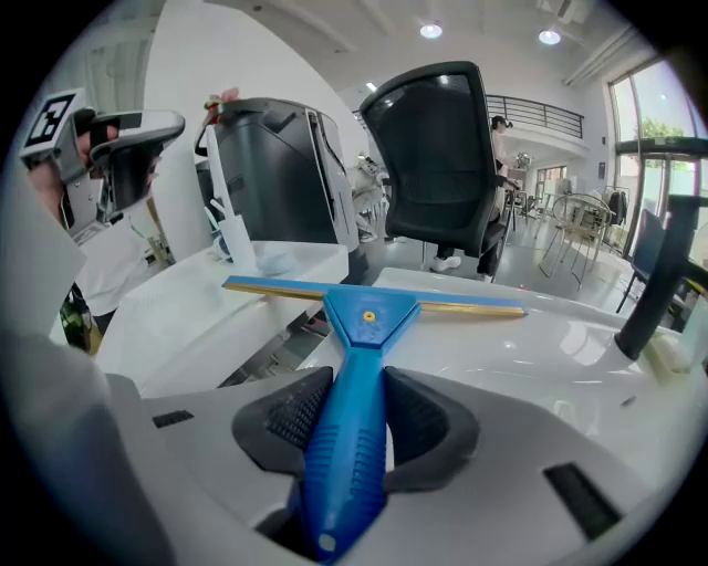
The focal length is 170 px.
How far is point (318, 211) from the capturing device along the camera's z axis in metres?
0.772

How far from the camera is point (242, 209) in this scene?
58.0cm

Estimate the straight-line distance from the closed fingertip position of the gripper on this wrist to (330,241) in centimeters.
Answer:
83.3

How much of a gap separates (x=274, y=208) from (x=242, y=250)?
13.58 inches

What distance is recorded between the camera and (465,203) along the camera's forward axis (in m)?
0.502

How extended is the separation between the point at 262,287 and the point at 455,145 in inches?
25.36

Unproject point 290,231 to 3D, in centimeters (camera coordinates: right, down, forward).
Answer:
(-28.9, -22.8, 69.2)

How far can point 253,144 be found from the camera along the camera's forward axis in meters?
0.471

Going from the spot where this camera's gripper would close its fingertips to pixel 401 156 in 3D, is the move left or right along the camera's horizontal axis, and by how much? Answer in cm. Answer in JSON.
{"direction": "right", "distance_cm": 18.9}

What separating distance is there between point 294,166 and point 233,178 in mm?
258

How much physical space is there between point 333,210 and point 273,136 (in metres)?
0.453

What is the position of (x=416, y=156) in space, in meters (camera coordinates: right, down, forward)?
(0.227, -0.477, 0.520)

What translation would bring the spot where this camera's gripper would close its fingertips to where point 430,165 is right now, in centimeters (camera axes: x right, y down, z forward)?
(28.0, -48.5, 40.1)

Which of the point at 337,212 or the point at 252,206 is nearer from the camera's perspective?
the point at 252,206

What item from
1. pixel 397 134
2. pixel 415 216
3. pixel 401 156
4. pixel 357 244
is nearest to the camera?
pixel 397 134

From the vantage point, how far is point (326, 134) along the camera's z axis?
68.9 cm

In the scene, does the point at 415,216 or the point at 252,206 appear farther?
the point at 415,216

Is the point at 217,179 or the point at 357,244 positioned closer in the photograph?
the point at 217,179

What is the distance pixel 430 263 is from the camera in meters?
1.425

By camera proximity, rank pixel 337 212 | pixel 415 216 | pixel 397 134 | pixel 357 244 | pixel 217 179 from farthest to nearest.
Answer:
pixel 357 244 > pixel 337 212 > pixel 415 216 > pixel 397 134 > pixel 217 179

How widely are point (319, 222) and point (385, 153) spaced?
44.4 cm

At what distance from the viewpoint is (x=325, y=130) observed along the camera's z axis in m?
0.678

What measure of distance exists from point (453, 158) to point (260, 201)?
72.3 cm

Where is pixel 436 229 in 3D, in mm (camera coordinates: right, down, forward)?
(315, -212, 603)

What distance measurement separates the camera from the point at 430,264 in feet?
4.593

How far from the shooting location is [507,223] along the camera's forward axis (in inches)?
25.00
